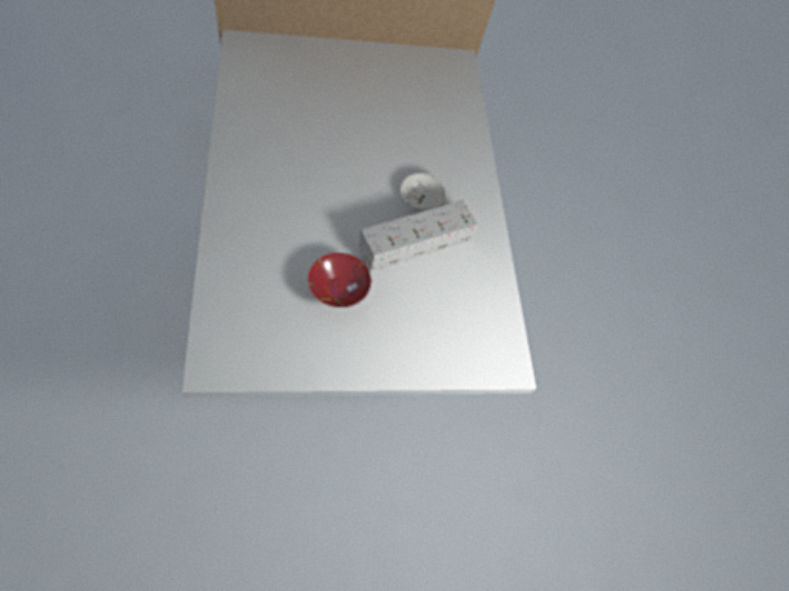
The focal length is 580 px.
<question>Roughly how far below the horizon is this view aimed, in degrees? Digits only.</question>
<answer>61</answer>
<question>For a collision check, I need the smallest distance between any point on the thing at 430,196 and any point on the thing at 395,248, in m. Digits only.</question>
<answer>0.02</answer>
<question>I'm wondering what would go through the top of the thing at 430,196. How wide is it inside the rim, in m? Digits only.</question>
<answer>0.09</answer>
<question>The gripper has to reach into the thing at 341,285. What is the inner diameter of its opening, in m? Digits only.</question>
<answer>0.12</answer>
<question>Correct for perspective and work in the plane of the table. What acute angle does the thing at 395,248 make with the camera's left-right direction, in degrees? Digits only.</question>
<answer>24</answer>
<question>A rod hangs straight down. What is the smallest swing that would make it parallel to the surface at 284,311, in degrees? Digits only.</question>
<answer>90</answer>
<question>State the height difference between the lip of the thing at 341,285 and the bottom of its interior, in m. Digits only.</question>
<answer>0.03</answer>
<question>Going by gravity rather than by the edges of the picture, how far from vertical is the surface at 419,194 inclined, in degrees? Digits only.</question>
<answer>89</answer>
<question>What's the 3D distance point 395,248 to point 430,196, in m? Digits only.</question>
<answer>0.21</answer>
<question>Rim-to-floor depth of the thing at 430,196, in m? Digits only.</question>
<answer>0.02</answer>
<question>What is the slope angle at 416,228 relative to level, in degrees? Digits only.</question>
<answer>0</answer>
